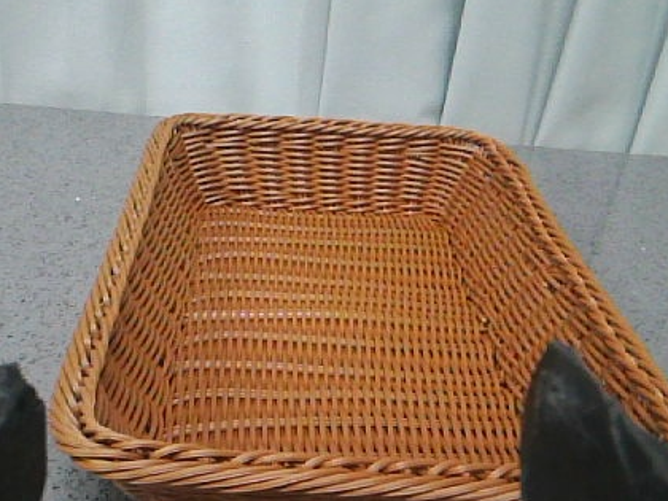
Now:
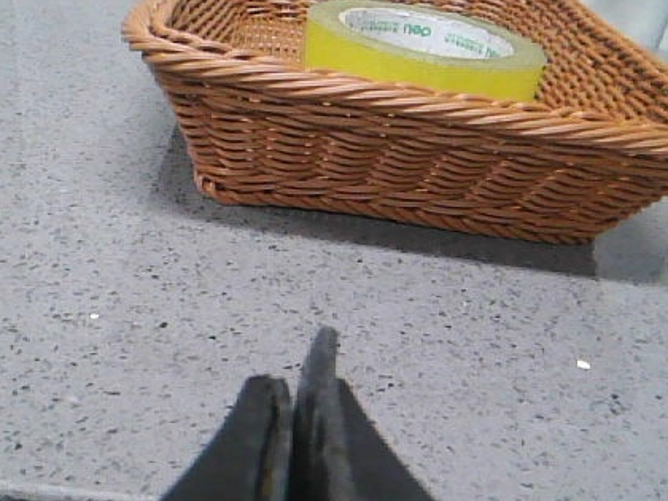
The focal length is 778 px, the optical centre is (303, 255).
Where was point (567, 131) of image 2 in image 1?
[507, 500]
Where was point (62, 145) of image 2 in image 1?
hidden
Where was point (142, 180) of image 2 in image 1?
out of view
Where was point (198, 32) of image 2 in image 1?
[144, 303]
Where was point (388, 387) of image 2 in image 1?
out of view
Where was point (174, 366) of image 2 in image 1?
out of view
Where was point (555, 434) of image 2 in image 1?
out of view
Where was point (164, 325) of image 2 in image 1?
out of view
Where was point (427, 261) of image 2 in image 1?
out of view
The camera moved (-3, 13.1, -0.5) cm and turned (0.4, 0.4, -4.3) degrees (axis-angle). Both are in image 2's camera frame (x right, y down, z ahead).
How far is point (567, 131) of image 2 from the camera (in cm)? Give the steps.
In image 1: (507, 500)
Lens distortion: small
With the camera's turn undone = (507, 500) rotated by (-0.4, -0.4, 4.3) degrees = (483, 520)
Parallax in y = 520 - 131 = 389 px
Pixels from centre = 520 - 255 = 265 px
Depth = (focal length × move down - pixels from centre × move ahead) / parallax = (778 × 13.1 - 265 × (-0.5)) / 389 = (10191.8 - (-132.5)) / 389 = 10324.3 / 389 = 26.5 cm
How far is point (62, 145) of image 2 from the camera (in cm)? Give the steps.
In image 1: hidden, so can't triangulate
Estimated depth ≈ 34.0 cm
